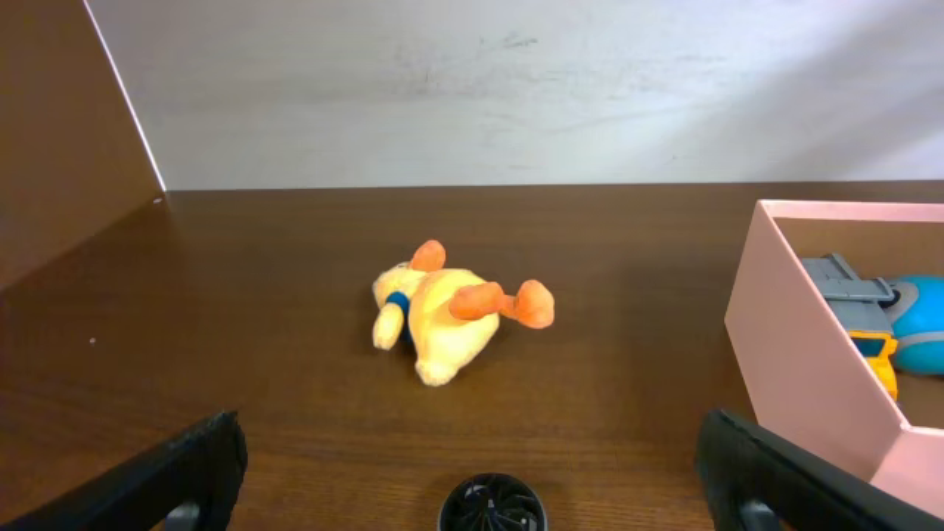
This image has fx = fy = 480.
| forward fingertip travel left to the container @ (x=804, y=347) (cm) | 12 |
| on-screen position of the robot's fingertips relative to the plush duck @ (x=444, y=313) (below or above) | below |
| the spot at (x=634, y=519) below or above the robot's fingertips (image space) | below |
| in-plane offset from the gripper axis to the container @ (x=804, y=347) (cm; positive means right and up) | [+17, -7] |
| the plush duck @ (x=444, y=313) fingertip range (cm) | 23 |
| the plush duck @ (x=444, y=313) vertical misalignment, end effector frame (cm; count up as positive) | -10 |
